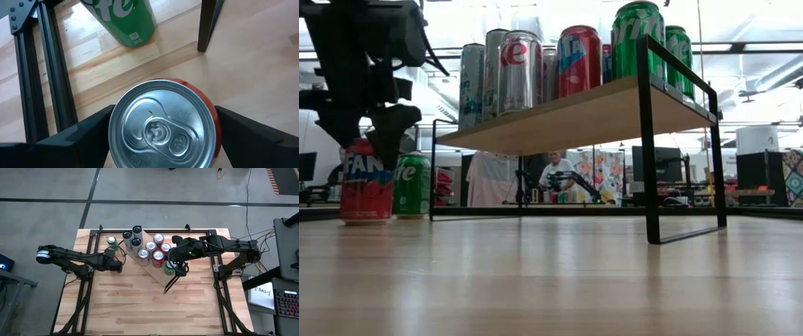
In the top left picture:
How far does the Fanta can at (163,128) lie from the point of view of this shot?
7.9 cm
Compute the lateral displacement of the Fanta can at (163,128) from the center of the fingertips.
left 0.4 cm
